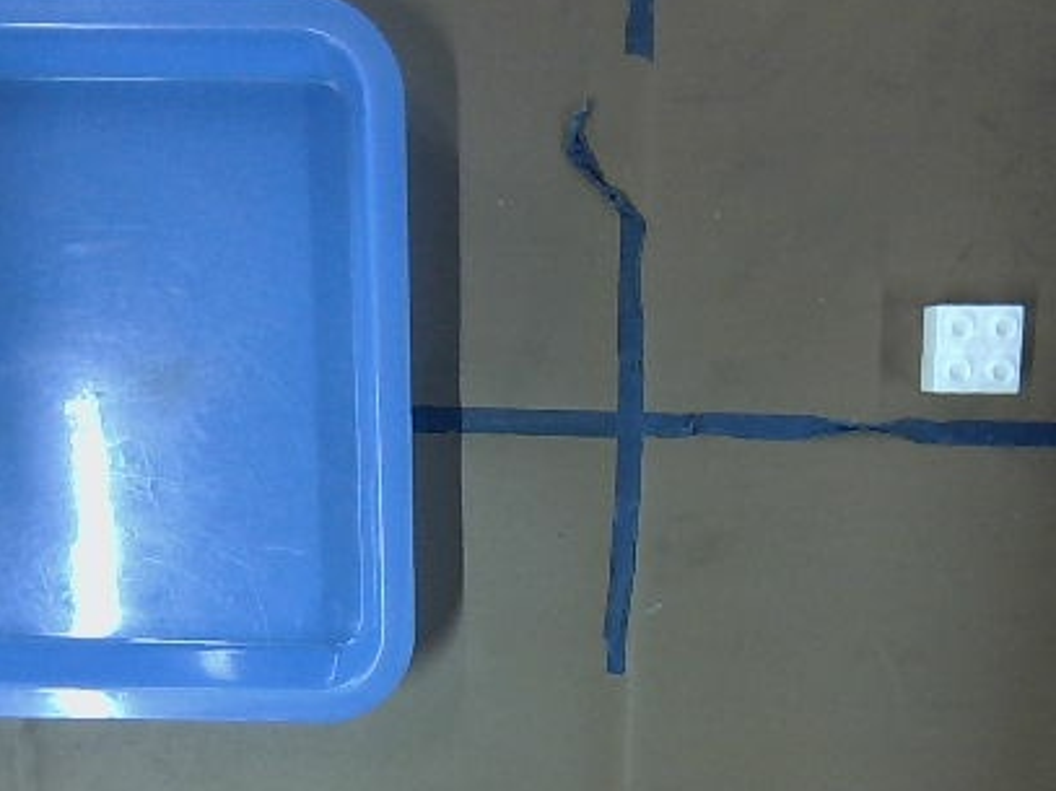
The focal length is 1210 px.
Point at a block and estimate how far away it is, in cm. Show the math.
Location: (974, 341)
Endpoints: (924, 348), (1020, 348)
Apparent size = 1020 − 924 = 96 px
True size ≈ 3.5 cm
Distance from the camera = focal length × true size / apparent size = 1210 × 3.5 / 96 = 44.1 cm
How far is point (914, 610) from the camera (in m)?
0.484
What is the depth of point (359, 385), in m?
0.462
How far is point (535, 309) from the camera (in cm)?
46.1
